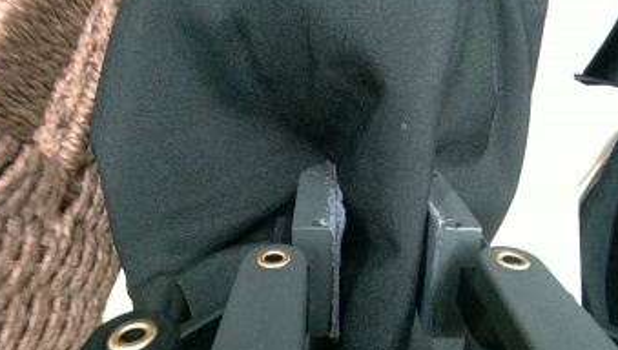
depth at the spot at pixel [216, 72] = 9.3 cm
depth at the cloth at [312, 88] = 8.9 cm
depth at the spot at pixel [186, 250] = 10.6 cm
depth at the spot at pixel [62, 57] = 14.3 cm
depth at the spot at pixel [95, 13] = 15.5 cm
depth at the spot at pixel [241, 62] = 9.0 cm
